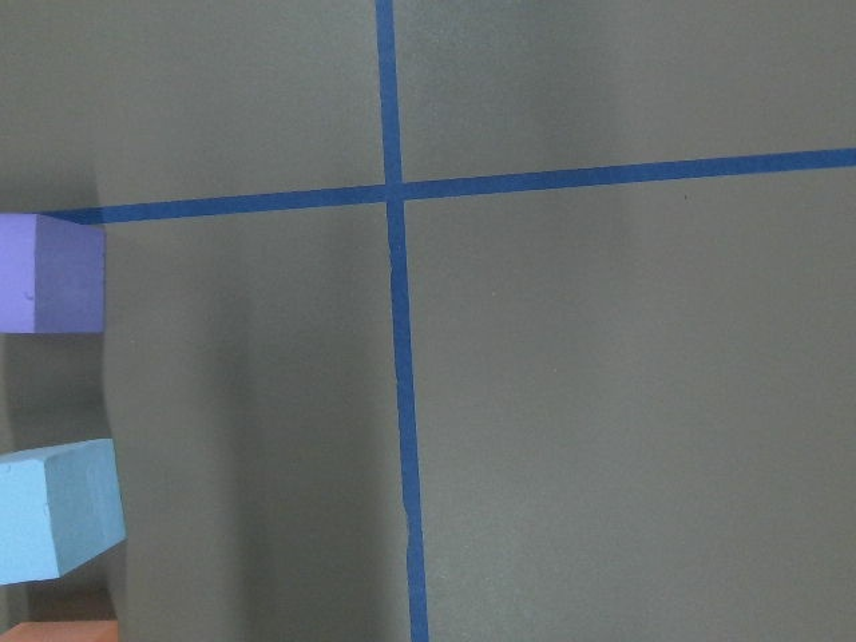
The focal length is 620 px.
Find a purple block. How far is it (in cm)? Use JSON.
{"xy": [52, 274], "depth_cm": 32.1}
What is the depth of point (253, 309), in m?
0.362
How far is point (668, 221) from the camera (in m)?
0.350
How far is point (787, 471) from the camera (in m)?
0.344
